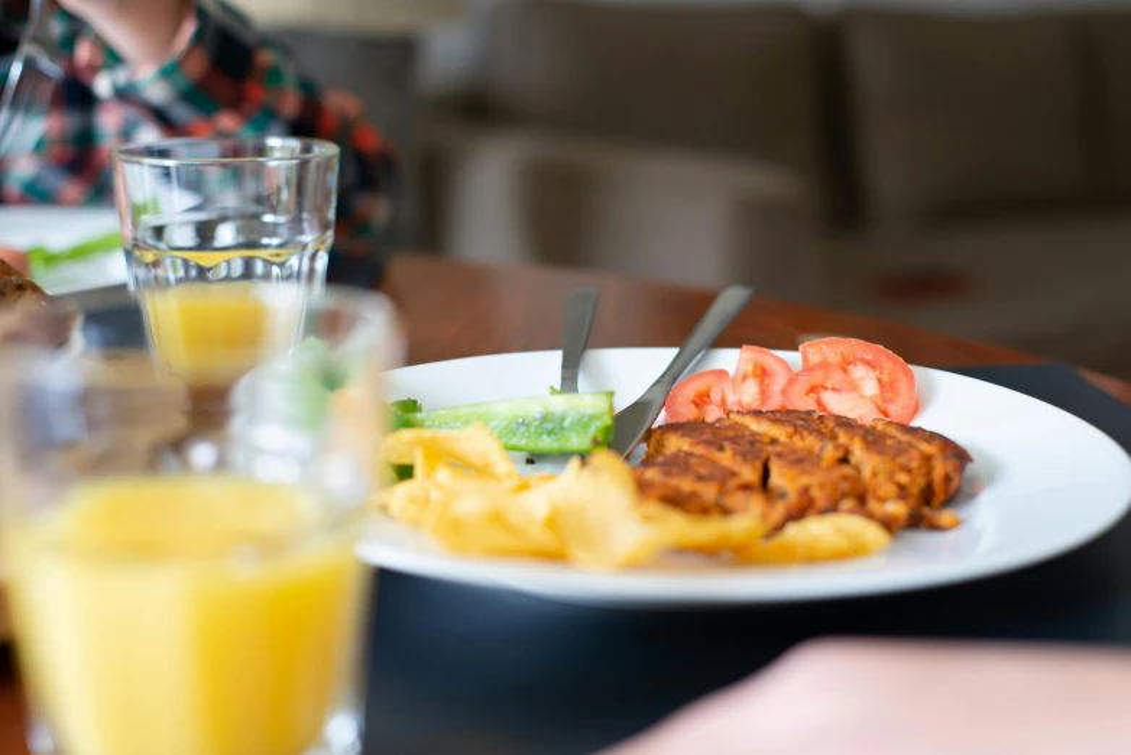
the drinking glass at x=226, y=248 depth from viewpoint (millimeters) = 737
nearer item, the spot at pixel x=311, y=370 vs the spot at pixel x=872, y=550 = spot at pixel x=311, y=370
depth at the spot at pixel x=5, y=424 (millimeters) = 413
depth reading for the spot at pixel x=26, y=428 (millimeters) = 413
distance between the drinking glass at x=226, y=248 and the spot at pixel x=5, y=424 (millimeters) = 330
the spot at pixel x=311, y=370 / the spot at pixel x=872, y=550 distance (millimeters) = 173
